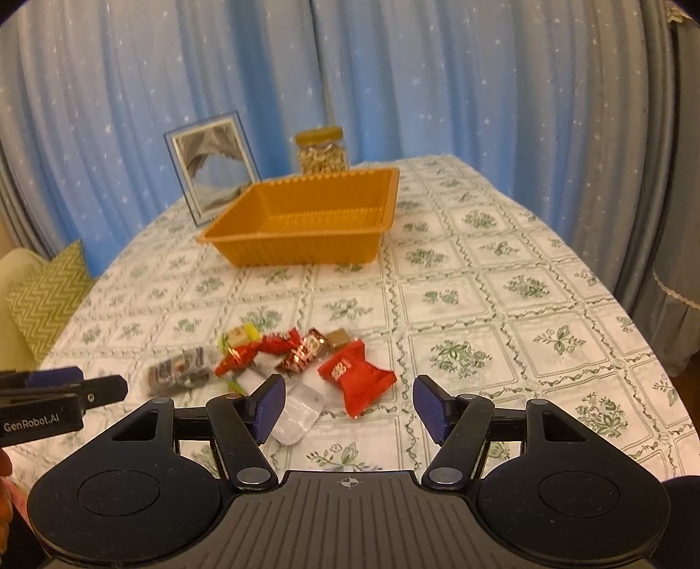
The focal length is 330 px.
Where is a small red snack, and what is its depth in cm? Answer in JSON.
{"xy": [278, 342], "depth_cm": 29.9}
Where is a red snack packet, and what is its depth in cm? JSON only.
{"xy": [363, 382], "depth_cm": 24.6}
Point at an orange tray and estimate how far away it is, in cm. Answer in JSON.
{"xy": [324, 218], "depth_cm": 54.4}
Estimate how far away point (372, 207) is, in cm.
54.1
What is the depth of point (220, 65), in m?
0.69
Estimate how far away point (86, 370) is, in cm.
33.0
